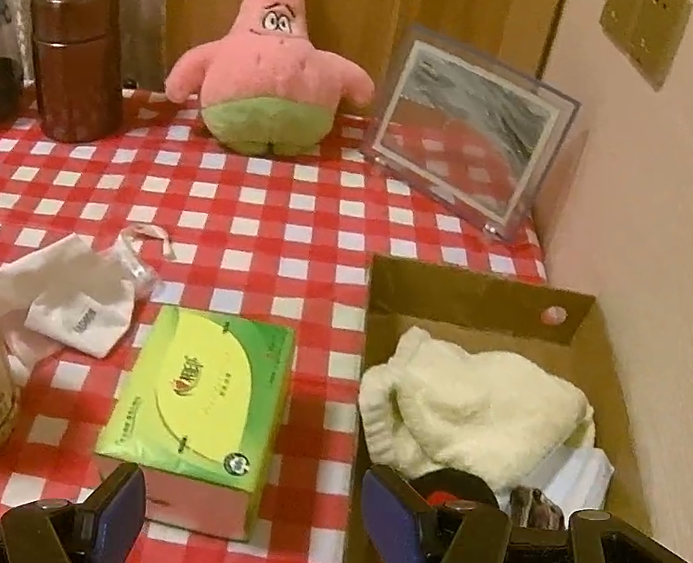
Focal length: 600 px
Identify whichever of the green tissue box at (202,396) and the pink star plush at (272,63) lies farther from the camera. The pink star plush sits farther back.
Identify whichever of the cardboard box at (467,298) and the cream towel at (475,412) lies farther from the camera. The cardboard box sits farther back.
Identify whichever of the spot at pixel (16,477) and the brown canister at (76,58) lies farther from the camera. The brown canister at (76,58) sits farther back.
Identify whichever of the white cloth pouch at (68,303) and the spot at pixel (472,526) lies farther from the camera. The white cloth pouch at (68,303) sits farther back.
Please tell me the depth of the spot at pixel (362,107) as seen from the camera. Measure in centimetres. Looks like 77.7 cm.
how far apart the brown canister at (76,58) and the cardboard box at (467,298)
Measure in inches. 19.6 in or so.
